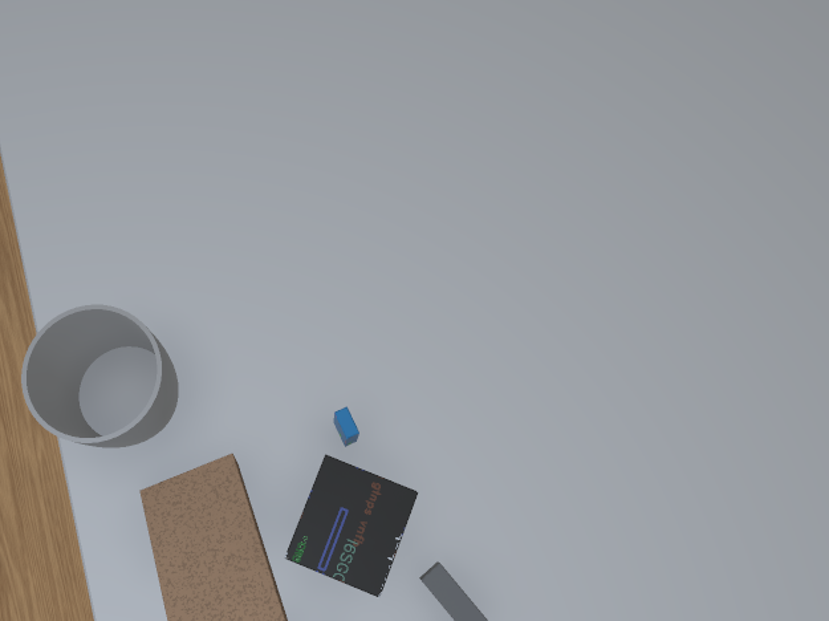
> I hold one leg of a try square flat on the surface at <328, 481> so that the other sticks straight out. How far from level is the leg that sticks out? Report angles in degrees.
roughly 90°
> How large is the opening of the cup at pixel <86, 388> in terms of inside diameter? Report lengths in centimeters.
roughly 8cm
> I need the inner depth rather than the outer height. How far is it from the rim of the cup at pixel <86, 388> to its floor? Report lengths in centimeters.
roughly 10cm
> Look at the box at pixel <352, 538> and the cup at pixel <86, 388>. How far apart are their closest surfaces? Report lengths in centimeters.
roughly 11cm
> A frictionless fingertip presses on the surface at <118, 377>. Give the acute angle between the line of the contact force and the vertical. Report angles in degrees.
roughly 0°
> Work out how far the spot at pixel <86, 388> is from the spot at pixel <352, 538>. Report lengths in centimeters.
roughly 25cm
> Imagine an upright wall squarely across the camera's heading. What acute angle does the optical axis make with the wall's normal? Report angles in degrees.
roughly 76°
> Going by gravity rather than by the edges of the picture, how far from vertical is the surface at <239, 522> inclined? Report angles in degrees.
roughly 60°
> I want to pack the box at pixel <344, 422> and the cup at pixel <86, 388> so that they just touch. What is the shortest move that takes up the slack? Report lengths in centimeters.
roughly 11cm
